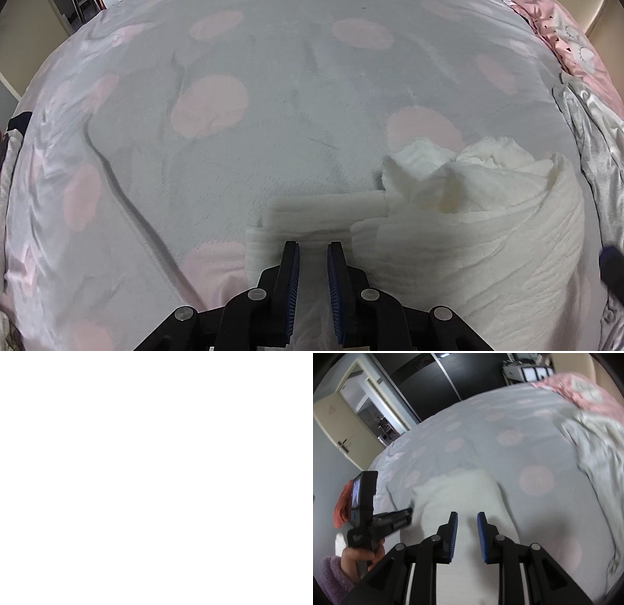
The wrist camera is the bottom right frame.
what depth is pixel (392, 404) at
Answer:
Approx. 116.4cm.
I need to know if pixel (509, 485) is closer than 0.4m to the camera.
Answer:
Yes.
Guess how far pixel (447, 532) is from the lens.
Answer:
Approx. 8.8cm.
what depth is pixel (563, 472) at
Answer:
Approx. 17.3cm.
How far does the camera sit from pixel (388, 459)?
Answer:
Approx. 61.3cm.
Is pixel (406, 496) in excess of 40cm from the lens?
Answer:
No.
